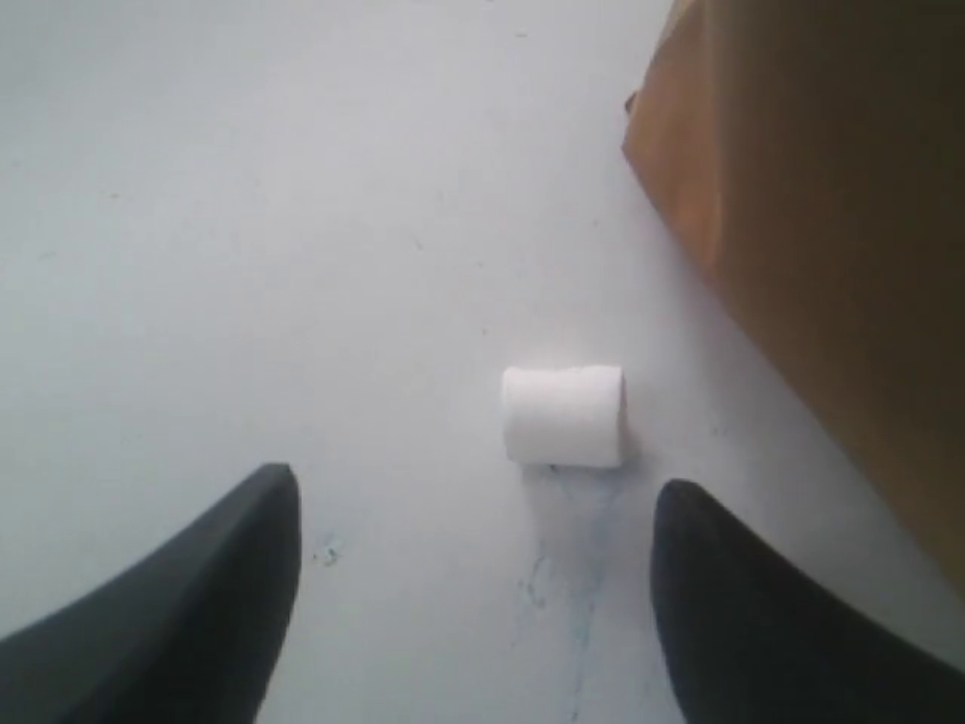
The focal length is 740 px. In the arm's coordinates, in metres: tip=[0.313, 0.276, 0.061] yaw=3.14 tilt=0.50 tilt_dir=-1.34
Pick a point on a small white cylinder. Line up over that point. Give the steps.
Small white cylinder: at (564, 415)
Spot straight below the gripper: (502, 498)
Offset right in the image ~ 0.015 m
Offset up in the image ~ 0.019 m
Image right, in the arm's axes = (cos(yaw), sin(yaw)) = (cos(3.14), sin(3.14)) = (-1.000, 0.002)
Image up, in the arm's axes = (-sin(yaw), cos(yaw)) = (-0.002, -1.000)
Move = offset right * image right + offset up * image up = 0.015 * (-1.000, 0.002) + 0.019 * (-0.002, -1.000) = (-0.015, -0.019) m
Goal = tip + move = (0.313, 0.276) + (-0.015, -0.019) = (0.298, 0.257) m
Length of the move = sqrt((-0.015)**2 + (-0.019)**2) = 0.024 m
Lined up already (within 0.02 m)? 0.024 >= 0.02, so no
